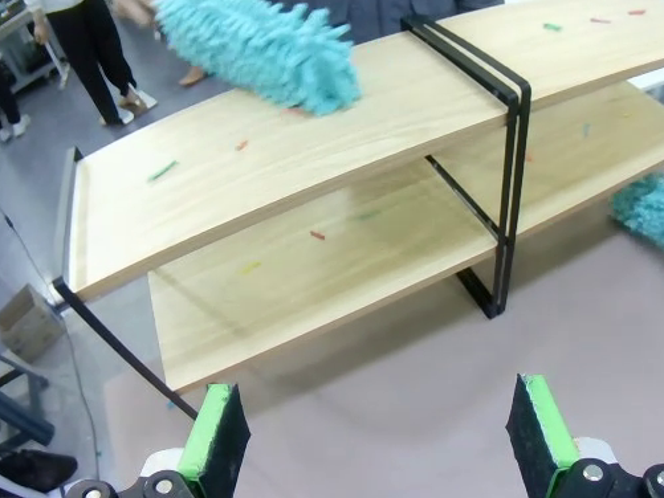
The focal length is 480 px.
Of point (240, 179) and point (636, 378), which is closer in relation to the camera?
point (240, 179)

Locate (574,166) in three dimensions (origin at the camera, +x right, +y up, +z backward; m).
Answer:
(0.316, 0.111, -0.570)

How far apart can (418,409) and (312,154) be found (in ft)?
1.175

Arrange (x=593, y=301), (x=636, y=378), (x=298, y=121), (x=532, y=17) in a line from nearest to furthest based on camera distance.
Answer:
(x=298, y=121) → (x=532, y=17) → (x=636, y=378) → (x=593, y=301)

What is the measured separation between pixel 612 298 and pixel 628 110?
294 millimetres

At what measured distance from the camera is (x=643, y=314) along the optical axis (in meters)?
0.583

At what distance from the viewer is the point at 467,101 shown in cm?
40.1

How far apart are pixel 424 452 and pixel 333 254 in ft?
0.865

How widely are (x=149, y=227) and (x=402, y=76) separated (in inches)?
10.72

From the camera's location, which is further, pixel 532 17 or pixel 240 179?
pixel 532 17

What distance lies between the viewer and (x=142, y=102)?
231.4 centimetres

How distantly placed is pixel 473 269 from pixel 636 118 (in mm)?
351

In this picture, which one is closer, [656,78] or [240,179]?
[240,179]

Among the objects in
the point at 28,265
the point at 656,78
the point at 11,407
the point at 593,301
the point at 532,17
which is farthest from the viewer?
the point at 28,265

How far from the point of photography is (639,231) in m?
0.631

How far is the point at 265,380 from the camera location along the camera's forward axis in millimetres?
642

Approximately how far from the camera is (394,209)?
584 mm

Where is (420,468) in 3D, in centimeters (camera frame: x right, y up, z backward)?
(10.4, -26.3, -52.9)

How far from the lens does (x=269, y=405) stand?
61.8cm

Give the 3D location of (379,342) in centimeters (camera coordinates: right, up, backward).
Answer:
(6.5, -12.8, -64.8)

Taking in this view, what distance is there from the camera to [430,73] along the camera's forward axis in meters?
0.440

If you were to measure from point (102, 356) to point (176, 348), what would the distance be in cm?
116.6

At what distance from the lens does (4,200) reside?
2.256 metres
